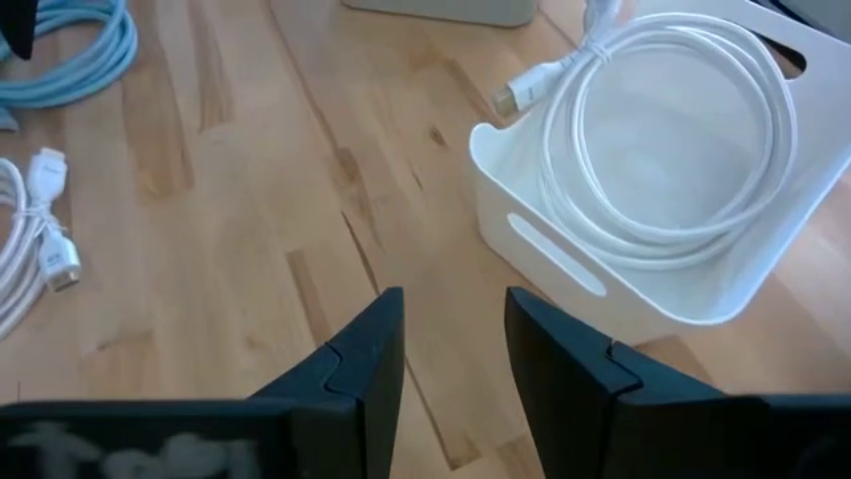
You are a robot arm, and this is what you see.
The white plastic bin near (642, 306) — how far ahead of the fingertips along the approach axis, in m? 0.058 m.
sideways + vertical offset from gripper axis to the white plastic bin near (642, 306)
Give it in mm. 78 mm to the right, 32 mm down.
